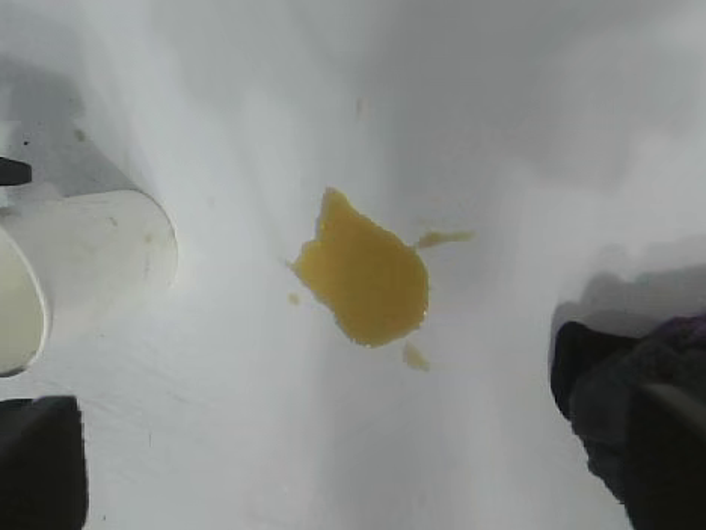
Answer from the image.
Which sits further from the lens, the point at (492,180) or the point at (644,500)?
The point at (492,180).
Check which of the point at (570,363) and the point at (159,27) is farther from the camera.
The point at (159,27).
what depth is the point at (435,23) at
25.3 centimeters.
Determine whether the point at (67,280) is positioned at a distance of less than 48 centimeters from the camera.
Yes.
